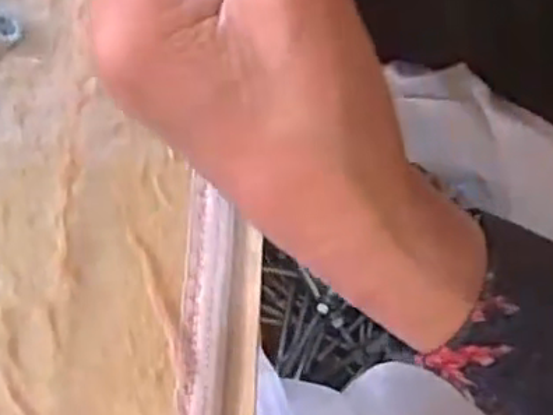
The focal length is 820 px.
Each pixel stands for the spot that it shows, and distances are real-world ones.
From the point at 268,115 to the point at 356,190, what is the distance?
2.9 cm

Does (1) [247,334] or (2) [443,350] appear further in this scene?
(1) [247,334]

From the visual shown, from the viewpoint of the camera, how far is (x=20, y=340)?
10.89 inches

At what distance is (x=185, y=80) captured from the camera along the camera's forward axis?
20.0cm

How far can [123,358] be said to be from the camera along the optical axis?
27.6 cm

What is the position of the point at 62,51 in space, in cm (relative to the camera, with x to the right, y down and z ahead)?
(-8.3, -6.1, 31.6)

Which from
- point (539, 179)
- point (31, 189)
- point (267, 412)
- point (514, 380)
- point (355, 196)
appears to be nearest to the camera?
point (355, 196)

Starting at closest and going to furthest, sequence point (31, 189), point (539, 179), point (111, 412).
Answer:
point (111, 412), point (31, 189), point (539, 179)

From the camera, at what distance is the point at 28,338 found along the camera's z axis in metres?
0.277

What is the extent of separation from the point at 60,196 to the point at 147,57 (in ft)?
0.363

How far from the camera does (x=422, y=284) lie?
0.212 meters

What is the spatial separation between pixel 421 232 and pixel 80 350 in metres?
0.130

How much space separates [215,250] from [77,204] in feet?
0.175

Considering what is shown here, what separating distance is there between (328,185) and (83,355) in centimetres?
12.2

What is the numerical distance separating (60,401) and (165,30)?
0.445 ft

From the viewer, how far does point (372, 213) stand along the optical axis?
0.674ft

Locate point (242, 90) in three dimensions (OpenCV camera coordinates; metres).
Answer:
(-0.008, -0.028, 0.198)

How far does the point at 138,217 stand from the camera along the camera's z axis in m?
0.291

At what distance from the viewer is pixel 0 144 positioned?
0.302 metres

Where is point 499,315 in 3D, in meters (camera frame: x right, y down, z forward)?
(0.060, 0.029, 0.220)

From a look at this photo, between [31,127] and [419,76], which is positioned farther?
[419,76]

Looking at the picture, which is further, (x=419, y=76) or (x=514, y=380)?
(x=419, y=76)

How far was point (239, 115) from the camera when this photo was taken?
199 mm
